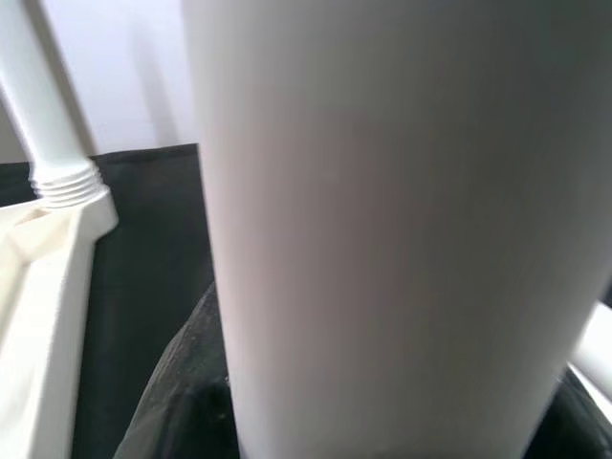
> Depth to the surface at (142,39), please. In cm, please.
roughly 46.2 cm
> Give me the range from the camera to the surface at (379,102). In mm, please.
roughly 43 mm
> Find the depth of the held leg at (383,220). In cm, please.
roughly 4.7 cm
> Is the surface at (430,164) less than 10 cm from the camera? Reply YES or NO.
YES
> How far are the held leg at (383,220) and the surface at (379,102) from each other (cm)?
roughly 1.4 cm
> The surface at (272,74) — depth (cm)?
roughly 4.5 cm
